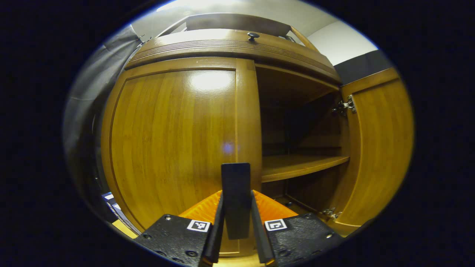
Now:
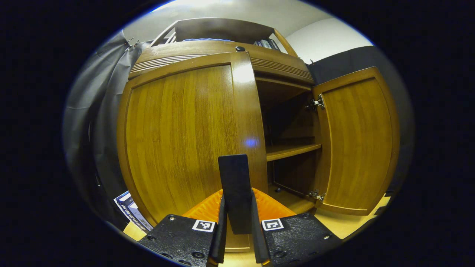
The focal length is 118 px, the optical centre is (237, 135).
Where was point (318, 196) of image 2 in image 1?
[332, 215]
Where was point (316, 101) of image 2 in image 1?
[345, 104]
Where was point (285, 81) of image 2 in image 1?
[310, 75]
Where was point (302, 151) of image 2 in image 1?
[328, 165]
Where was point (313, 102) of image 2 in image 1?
[341, 105]
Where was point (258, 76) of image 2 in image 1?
[276, 65]
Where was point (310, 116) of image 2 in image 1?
[337, 122]
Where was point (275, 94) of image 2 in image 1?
[298, 92]
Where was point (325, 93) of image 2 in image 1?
[355, 94]
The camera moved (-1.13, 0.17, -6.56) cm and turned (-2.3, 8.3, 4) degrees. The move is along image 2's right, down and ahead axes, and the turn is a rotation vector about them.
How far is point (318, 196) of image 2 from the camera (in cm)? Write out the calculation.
In image 1: (332, 215)
Lens distortion: too large to triangulate
Depth by eye ≈ 28.3 cm
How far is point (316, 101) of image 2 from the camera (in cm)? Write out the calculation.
In image 1: (345, 104)
Lens distortion: too large to triangulate
Depth by eye ≈ 28.2 cm
